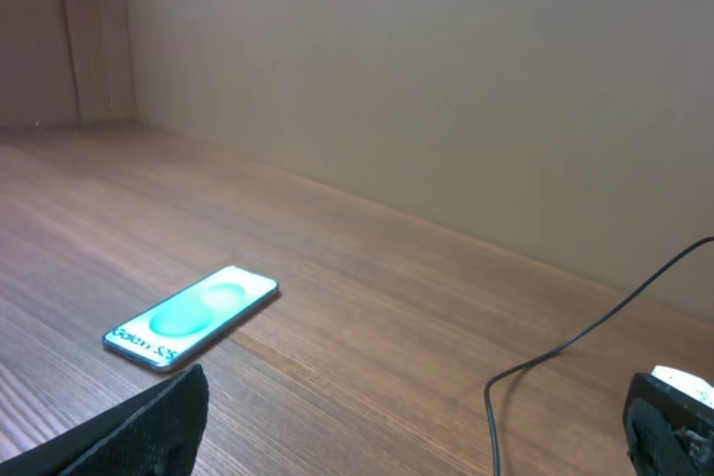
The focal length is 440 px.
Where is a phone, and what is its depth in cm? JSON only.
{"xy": [163, 334], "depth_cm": 35.4}
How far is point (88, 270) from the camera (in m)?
0.427
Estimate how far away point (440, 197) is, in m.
0.674
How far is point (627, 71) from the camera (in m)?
0.510
